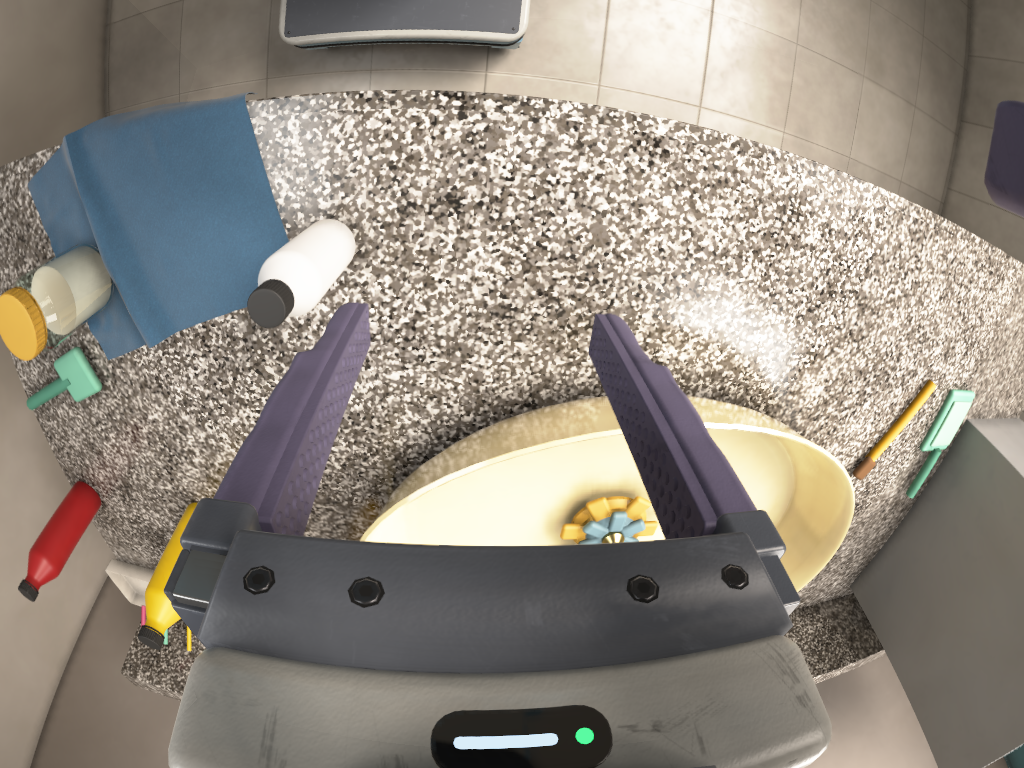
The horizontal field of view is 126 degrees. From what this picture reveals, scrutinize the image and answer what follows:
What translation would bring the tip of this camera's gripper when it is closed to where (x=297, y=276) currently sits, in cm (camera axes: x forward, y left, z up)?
(13.7, 14.3, 5.7)

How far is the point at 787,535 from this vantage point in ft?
2.192

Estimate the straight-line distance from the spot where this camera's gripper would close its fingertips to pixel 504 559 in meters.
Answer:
0.115

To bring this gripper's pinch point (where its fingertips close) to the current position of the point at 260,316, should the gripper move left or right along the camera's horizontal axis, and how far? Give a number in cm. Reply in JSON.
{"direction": "left", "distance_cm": 16.1}

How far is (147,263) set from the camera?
0.399 meters

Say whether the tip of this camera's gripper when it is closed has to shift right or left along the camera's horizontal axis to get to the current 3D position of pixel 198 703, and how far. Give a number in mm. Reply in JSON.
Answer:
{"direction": "left", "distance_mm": 24}

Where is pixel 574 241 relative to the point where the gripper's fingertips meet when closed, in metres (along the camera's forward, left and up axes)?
(0.269, -0.072, 0.118)

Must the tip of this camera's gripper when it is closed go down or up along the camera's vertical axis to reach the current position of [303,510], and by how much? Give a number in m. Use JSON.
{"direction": "down", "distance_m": 0.048}

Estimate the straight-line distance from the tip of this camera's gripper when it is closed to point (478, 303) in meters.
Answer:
0.304

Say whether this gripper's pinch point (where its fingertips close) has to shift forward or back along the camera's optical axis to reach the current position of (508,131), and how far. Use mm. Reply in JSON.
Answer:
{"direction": "forward", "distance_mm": 208}

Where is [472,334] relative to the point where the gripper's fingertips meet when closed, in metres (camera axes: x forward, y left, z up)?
(0.315, 0.030, 0.031)

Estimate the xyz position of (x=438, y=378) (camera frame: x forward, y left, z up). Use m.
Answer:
(0.507, 0.081, 0.006)

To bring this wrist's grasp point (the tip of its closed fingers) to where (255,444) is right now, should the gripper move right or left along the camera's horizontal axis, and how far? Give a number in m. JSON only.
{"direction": "left", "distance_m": 0.044}

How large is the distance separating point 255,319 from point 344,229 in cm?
15.0

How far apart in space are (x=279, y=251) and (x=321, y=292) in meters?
0.046

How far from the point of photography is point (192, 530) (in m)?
0.064

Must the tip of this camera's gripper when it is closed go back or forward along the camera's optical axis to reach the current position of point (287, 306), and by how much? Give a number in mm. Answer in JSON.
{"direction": "forward", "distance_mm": 122}

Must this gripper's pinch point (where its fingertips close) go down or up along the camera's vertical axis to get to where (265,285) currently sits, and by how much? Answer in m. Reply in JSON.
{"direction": "up", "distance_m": 0.046}

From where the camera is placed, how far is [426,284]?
44.9 cm
